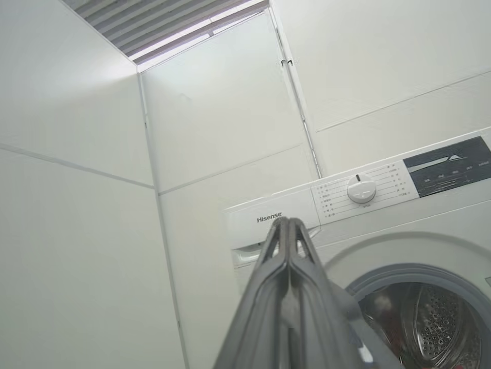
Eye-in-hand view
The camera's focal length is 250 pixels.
Grasp planning: width of the white knob? Use m. Digits only. Answer: 0.044
Distance of the washing machine from the lens? Use m. Digits only. Answer: 0.388
